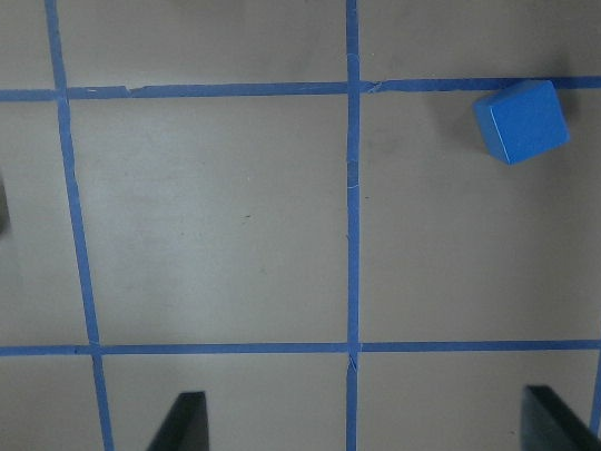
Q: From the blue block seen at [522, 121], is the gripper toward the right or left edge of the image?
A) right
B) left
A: B
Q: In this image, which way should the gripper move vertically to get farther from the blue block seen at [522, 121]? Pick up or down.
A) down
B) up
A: A
